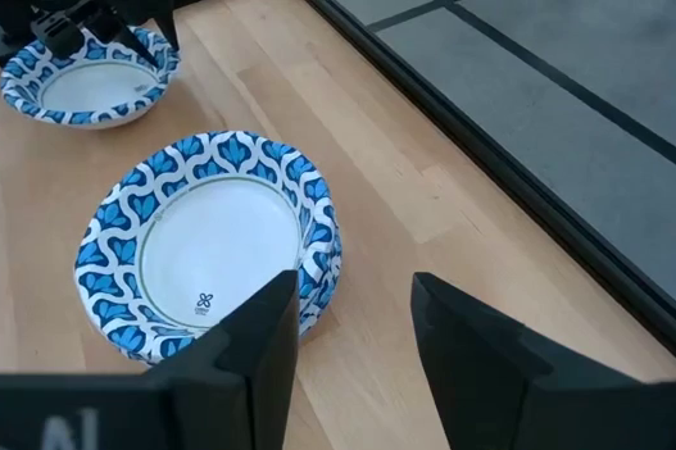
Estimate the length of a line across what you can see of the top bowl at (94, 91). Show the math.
Actual span ≈ 17.2 cm
Edge pixels: (0, 81), (171, 77)
Apparent span = √((171 - 0)² + (81 - 77)²) = 171 px
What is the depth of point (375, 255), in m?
0.35
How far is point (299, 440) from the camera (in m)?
0.28
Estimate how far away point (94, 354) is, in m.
0.32
